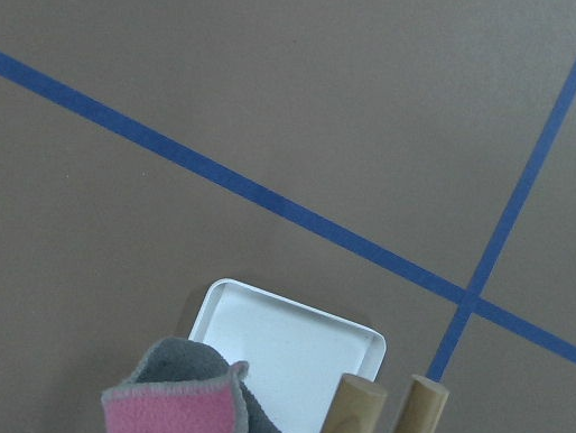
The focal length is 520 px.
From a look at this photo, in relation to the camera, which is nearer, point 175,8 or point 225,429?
point 225,429

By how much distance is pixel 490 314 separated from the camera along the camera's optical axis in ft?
1.04

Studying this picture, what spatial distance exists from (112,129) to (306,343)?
0.15 m

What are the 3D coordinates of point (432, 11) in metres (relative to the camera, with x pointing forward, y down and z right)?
(0.292, -0.115, 0.081)

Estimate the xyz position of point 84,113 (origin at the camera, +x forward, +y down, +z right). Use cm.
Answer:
(25.4, -5.0, -9.8)

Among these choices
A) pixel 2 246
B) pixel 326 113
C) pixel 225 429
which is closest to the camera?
pixel 225 429

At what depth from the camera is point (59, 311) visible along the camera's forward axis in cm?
25.8

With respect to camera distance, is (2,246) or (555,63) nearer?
(2,246)

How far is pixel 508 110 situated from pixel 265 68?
0.484 ft

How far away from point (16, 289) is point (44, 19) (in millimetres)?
129

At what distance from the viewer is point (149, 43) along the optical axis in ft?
0.85

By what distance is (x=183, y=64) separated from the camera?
0.862 ft

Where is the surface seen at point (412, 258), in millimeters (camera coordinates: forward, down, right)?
(301, 24, 72)

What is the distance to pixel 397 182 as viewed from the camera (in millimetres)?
295

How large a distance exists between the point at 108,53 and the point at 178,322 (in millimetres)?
139

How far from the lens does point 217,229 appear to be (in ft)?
0.90

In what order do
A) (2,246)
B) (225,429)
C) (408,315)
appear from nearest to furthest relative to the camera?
(225,429)
(2,246)
(408,315)

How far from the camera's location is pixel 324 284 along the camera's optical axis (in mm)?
289

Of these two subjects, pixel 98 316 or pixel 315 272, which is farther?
pixel 315 272

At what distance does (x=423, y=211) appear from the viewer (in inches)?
11.81

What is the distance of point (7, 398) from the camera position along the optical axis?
0.26 metres

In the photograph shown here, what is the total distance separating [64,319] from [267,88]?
0.509ft

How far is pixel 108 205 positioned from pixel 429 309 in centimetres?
18.8
